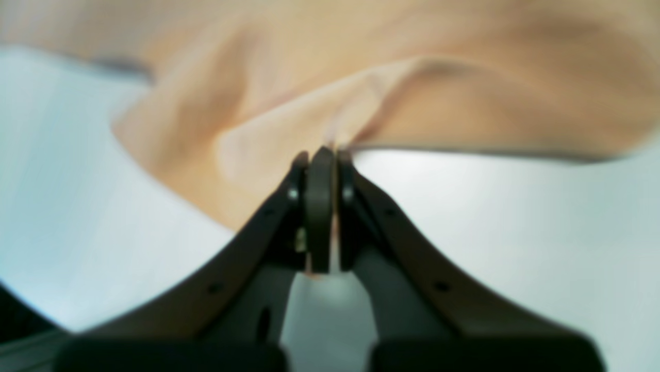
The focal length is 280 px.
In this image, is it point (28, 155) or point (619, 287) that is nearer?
point (619, 287)

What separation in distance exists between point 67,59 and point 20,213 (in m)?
0.11

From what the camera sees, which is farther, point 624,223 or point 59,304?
point 59,304

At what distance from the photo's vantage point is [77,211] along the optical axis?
18.6cm

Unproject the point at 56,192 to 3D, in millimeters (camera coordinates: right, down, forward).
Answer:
(-186, 4, 189)

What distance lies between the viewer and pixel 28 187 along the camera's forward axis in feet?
0.63

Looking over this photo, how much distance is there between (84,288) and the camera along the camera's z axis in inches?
7.31

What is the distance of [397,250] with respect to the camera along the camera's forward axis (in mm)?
67

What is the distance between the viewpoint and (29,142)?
0.635 ft

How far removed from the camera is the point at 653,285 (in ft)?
0.41

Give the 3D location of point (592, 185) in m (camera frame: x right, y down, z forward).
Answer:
(0.122, 0.000, 0.131)

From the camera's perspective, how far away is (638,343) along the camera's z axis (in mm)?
126

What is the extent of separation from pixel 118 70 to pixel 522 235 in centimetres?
25.2

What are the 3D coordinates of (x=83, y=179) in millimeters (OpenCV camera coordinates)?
(-163, -5, 185)

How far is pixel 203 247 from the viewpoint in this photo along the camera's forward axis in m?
0.16

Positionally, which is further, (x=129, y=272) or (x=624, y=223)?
(x=129, y=272)

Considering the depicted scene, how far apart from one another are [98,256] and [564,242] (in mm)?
270

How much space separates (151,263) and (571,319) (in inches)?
9.11

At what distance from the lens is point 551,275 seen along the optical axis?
13.5cm

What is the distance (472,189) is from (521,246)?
36 mm

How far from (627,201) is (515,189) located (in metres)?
0.05
